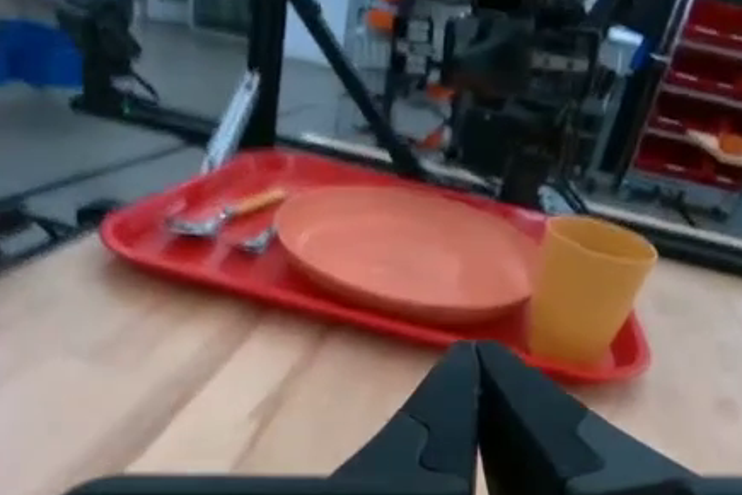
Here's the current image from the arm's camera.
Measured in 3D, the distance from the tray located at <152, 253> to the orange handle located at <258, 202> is 0.145 metres.
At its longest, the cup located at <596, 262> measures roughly 0.106 metres.
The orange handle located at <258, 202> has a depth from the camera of 0.568 metres.
